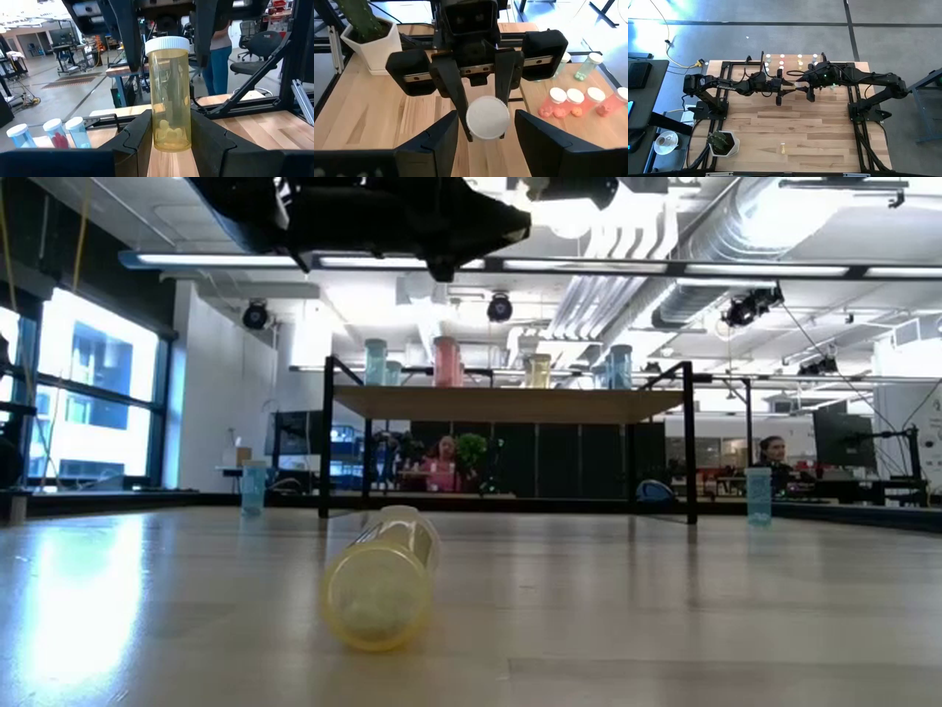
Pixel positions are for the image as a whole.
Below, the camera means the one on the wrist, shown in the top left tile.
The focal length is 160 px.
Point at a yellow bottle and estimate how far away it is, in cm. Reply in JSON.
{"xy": [169, 93], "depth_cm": 9.3}
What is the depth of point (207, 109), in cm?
59.4
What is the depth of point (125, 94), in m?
1.76
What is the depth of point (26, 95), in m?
3.47
